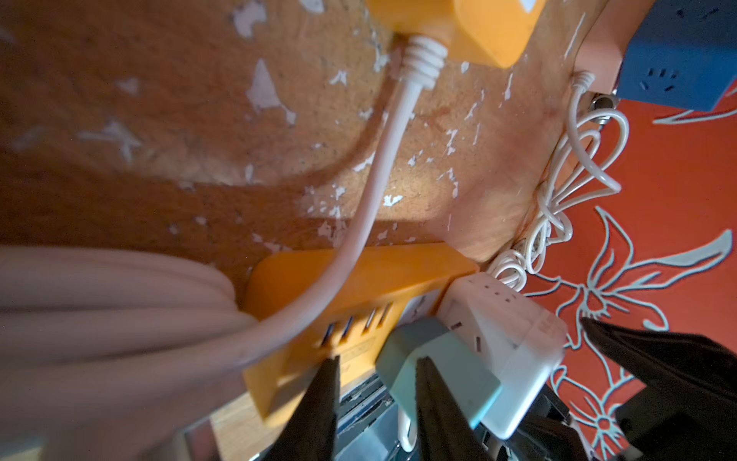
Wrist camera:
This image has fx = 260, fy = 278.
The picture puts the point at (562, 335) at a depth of 12.9 centimetres.
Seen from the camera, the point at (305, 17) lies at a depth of 6.4 centimetres.
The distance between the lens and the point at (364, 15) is 7.4 centimetres.
